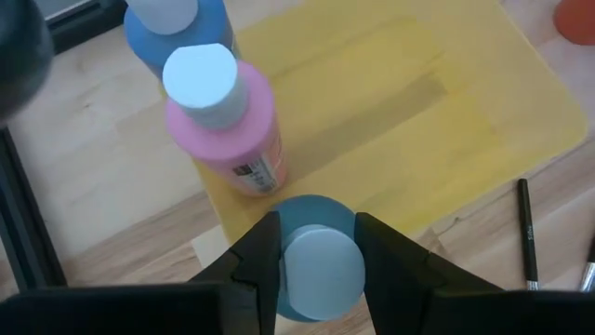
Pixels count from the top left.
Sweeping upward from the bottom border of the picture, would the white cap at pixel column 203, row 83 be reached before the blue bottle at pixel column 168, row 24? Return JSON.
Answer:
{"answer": "yes"}
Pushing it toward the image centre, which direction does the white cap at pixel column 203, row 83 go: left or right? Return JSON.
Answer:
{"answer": "right"}
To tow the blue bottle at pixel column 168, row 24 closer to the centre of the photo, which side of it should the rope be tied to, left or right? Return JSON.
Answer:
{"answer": "right"}
